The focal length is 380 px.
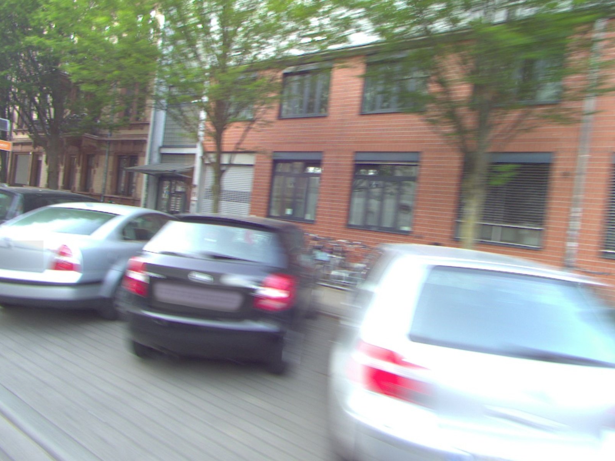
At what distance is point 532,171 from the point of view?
32.7 feet

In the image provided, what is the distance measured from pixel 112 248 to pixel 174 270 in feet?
6.43

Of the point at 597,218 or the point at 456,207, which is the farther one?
the point at 456,207

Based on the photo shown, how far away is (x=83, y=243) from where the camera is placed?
14.9 ft

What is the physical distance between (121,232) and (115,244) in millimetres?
302

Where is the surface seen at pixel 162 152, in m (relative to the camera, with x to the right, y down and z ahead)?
(-7.18, -3.69, 19.42)

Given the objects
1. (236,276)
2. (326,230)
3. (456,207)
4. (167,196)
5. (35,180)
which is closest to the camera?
(236,276)

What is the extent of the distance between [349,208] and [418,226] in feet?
8.41

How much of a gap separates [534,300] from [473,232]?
5.87 meters

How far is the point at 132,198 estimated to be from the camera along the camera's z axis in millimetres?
19867

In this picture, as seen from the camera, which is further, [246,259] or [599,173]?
[599,173]

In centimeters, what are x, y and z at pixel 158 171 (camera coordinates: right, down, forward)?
(-627, -239, 1657)

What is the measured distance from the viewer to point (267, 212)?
15.1m

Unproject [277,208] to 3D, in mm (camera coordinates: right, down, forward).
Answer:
(-1203, -833, 15463)

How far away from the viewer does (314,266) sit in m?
5.25

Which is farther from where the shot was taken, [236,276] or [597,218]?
[597,218]

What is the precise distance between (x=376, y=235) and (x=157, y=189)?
40.6 feet

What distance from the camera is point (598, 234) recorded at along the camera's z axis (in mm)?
8956

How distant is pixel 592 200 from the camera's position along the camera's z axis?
907cm

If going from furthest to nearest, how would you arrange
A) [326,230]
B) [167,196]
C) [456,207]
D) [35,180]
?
[35,180] > [167,196] > [326,230] > [456,207]

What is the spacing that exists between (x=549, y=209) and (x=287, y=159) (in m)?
8.92

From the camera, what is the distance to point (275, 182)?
15.3m

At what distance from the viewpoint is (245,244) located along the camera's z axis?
11.9 ft
